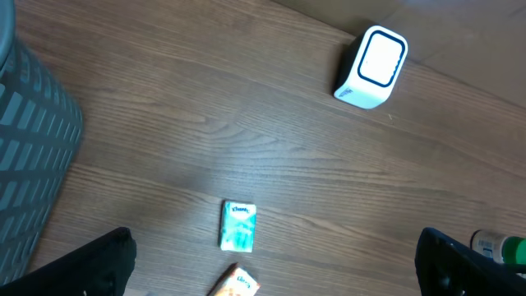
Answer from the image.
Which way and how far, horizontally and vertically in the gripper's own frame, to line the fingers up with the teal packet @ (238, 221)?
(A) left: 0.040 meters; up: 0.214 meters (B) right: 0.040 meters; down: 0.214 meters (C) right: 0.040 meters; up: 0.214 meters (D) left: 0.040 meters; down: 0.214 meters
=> D
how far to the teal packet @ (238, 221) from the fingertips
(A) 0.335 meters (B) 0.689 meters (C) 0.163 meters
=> A
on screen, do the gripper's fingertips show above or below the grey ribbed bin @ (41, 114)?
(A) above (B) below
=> B
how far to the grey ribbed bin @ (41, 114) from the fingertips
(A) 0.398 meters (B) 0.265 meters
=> B
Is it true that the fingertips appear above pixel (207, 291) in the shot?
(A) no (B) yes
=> B
